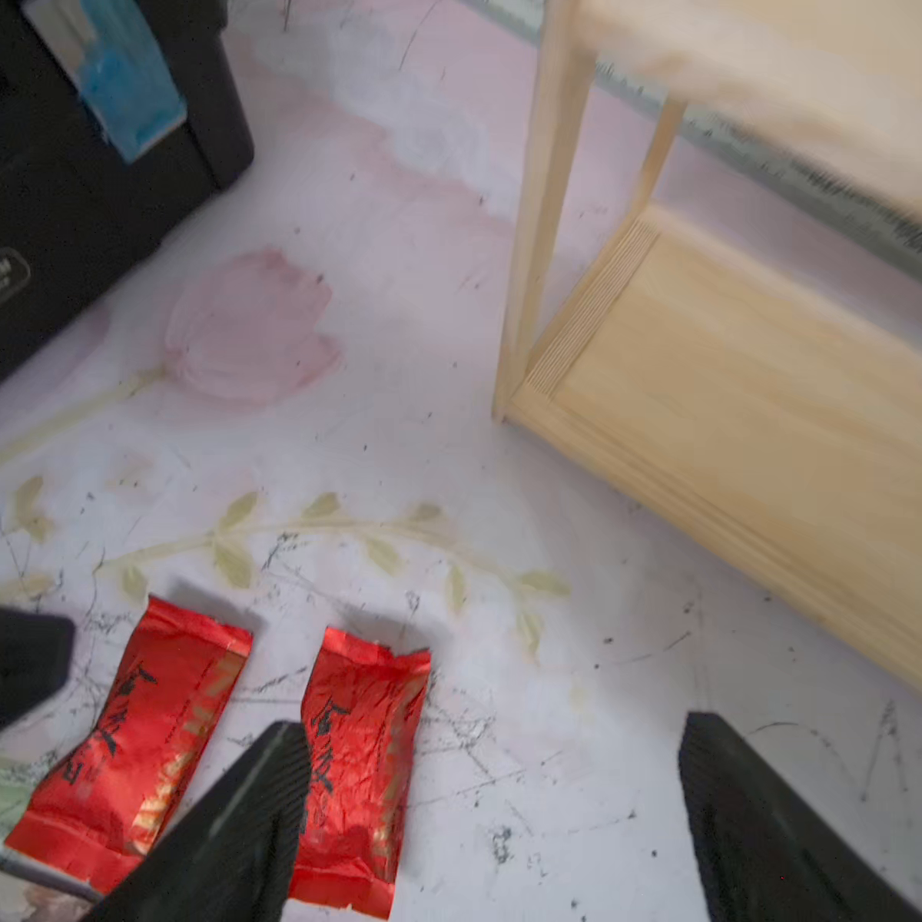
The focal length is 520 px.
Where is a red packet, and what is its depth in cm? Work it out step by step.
Pixel: (100, 808)
Edge pixels: (97, 721), (190, 776)
Apparent span = √((190 − 97)² + (776 − 721)²) = 108 px
True span ≈ 4.6 cm
Distance = focal length × true span ÷ apparent span = 520 × 4.6 ÷ 108 = 22.1 cm
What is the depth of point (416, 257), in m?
0.35
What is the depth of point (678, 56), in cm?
11.2
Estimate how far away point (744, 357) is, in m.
0.31
